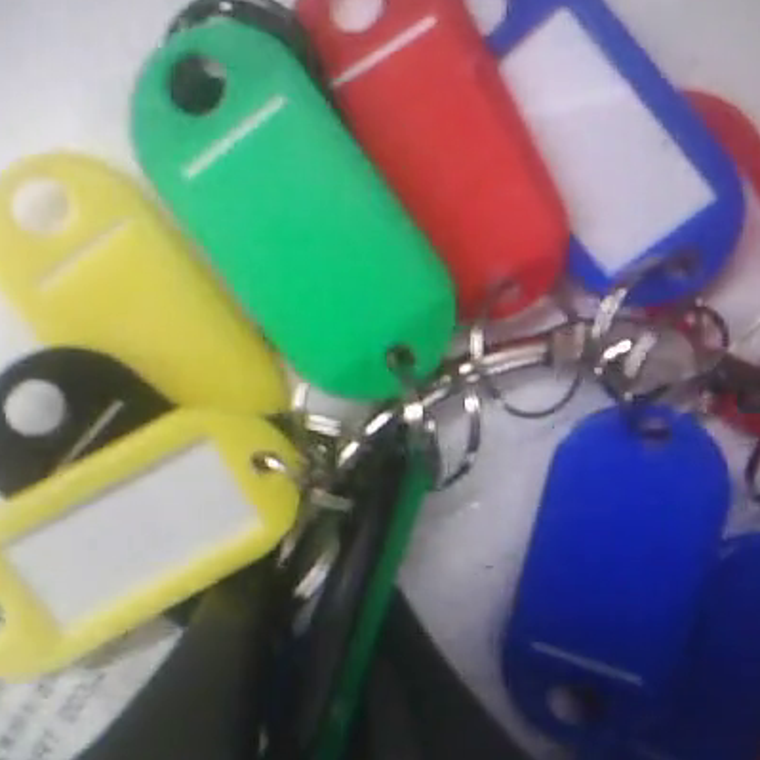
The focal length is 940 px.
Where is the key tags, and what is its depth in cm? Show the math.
Pixel: (292, 216)
Opposite edges: (167, 41), (388, 347)
Apparent size = √((388 - 167)² + (347 - 41)²) = 377 px
Real size ≈ 4.2 cm
Depth = focal length · real size / apparent size = 940 · 4.2 / 377 = 10.5 cm
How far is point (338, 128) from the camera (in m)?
0.105
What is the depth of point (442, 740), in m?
0.082
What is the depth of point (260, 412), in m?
0.115
